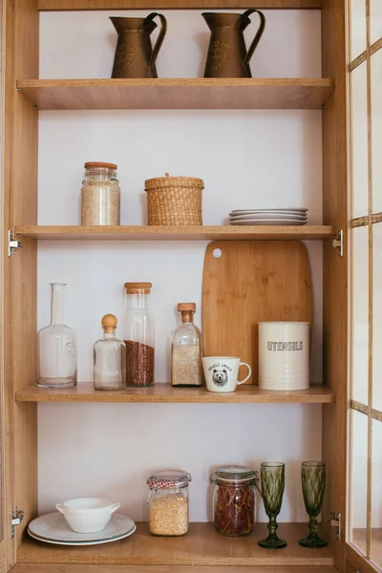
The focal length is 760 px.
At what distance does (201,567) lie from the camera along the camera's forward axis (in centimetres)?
211

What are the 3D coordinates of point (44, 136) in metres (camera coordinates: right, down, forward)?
(-0.48, -0.49, 2.47)

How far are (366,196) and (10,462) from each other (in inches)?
47.8

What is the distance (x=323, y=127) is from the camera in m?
2.42

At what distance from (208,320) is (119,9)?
105 cm

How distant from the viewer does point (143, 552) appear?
216 centimetres

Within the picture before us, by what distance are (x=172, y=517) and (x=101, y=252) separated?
2.79ft

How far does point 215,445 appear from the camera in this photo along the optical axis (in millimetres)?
2436

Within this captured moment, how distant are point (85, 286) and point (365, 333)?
0.95 meters

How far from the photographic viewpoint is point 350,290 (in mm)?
2057

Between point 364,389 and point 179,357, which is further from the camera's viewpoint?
point 179,357

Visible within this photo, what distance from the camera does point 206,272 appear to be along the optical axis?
2426mm

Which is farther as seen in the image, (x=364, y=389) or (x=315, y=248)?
(x=315, y=248)

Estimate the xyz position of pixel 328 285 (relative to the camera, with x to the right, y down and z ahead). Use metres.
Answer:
(0.42, 0.00, 2.32)

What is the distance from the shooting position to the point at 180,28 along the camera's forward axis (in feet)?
8.05

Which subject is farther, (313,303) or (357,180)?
(313,303)

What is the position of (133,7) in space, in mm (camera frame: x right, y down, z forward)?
(-186, -898, 2443)

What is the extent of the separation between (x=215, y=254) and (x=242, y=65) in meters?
0.59

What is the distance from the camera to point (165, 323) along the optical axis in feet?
8.03

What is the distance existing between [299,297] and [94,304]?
2.17ft

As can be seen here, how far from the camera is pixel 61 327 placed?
2.33 m
